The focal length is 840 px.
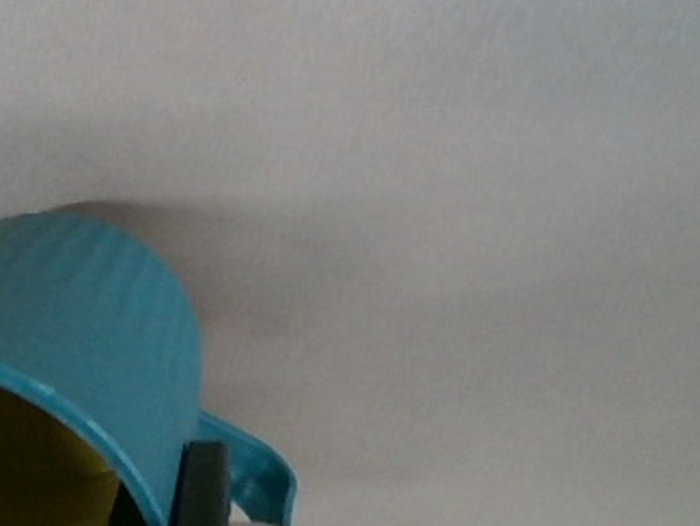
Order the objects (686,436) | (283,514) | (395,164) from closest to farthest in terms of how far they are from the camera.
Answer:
(283,514), (395,164), (686,436)

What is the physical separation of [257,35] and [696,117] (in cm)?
11.9

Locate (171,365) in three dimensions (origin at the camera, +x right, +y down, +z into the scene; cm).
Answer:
(-3.6, 2.0, 16.5)

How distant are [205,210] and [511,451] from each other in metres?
0.11

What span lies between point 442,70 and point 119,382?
12.7 cm

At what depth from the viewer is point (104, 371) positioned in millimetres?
134

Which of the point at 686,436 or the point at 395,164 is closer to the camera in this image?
the point at 395,164

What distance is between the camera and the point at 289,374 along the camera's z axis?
237 mm

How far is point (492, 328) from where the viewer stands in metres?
0.24

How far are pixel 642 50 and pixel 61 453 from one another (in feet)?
0.60

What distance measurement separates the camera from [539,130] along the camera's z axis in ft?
0.75

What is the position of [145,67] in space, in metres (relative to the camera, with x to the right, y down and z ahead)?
(-0.052, -0.050, 0.206)

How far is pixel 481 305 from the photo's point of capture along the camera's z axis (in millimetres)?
239

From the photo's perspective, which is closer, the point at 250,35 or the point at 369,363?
the point at 250,35

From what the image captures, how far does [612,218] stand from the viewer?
0.24 meters

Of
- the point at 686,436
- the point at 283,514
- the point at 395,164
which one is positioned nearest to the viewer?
the point at 283,514

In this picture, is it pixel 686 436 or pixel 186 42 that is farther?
pixel 686 436

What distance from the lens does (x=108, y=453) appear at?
0.12 m

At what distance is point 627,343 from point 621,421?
23 mm

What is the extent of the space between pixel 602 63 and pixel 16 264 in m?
0.16

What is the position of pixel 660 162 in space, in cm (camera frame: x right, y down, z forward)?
(8.2, -2.7, 23.5)

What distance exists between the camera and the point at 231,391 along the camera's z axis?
235 millimetres

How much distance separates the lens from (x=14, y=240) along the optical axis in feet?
0.57
